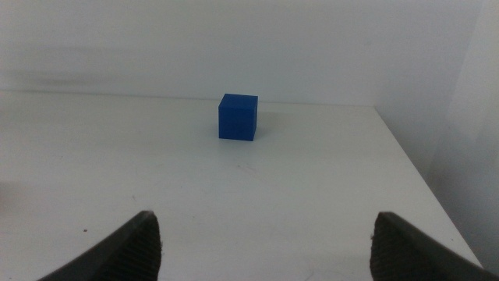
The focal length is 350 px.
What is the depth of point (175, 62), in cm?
61.1
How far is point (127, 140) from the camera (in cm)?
49.4
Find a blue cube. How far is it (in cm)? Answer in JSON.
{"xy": [238, 105], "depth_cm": 48.7}
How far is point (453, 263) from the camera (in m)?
0.083
